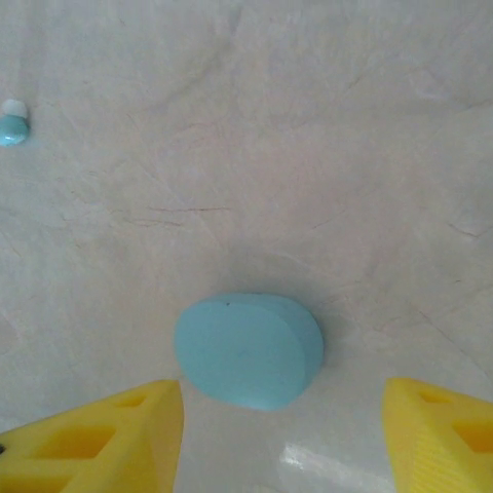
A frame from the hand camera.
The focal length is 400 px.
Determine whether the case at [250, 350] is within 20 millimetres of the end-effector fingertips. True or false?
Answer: false
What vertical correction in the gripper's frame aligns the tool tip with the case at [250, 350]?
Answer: 25 millimetres down
